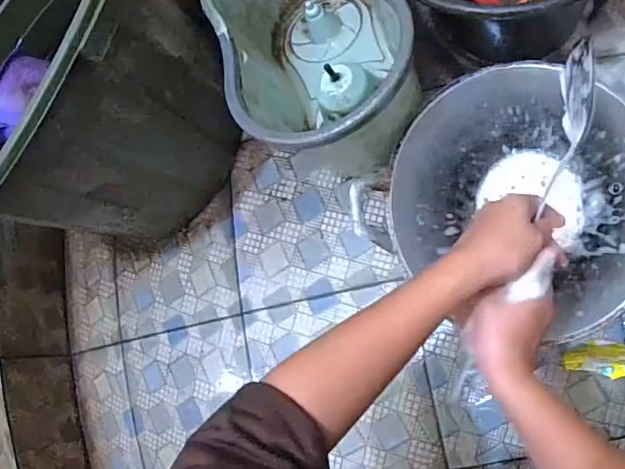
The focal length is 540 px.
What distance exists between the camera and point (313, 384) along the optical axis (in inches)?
13.20

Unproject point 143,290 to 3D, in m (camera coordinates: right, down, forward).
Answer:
(-0.283, 0.081, 0.858)

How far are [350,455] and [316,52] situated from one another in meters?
0.572

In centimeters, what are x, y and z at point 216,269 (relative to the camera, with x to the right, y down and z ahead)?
(-14.6, 4.7, 80.6)

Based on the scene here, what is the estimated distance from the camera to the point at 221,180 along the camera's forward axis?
2.680 ft

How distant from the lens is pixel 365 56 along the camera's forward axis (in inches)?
29.70

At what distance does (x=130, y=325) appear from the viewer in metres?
0.866

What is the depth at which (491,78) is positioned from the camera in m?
0.619

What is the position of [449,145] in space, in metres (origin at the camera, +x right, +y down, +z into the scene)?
(0.164, -0.111, 0.647)

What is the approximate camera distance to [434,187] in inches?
25.26

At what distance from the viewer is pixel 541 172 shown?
62.7 cm

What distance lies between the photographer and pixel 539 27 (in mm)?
633

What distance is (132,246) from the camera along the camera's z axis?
35.32 inches
